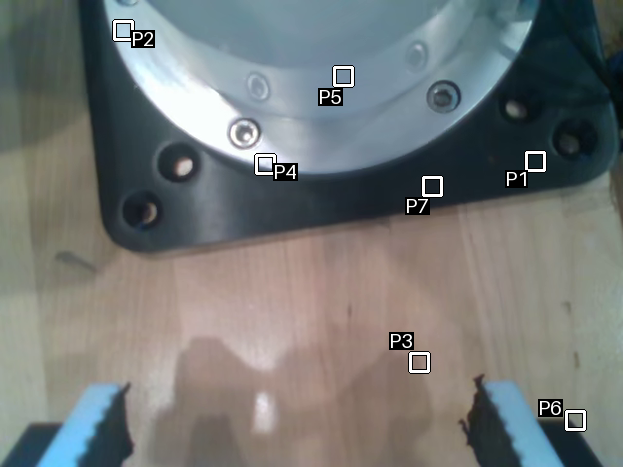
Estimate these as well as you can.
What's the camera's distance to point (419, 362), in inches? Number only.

6.5

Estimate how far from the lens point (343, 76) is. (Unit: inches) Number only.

4.3

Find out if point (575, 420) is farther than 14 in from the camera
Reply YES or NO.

NO

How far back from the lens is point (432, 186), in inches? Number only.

6.3

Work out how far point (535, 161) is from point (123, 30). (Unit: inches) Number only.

4.7

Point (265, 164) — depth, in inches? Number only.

6.2

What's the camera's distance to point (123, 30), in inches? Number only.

6.5

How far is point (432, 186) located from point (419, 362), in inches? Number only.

1.9

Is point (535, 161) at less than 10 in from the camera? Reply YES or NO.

YES

